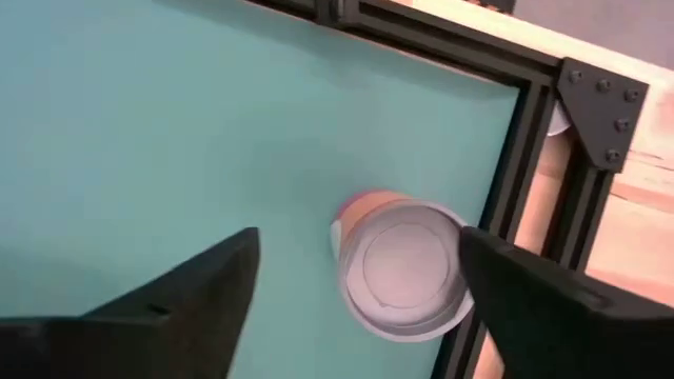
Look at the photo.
What lateral offset separates the can from the gripper's fingertips in centimetres? Reply in plain English.
The lateral offset of the can from the gripper fingertips is 1.6 cm right.

